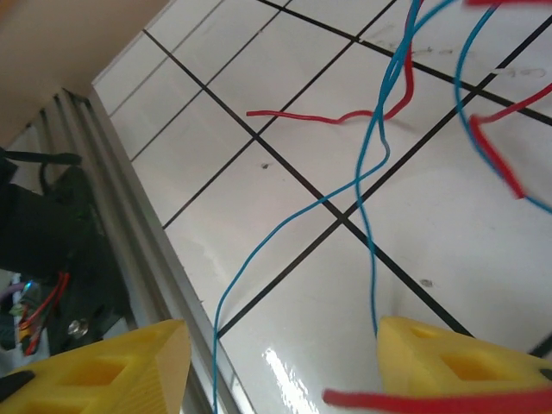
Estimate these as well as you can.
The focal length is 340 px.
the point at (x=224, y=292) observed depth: 20.5 cm
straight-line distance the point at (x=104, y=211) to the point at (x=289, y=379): 21.7 cm
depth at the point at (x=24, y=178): 40.1 cm
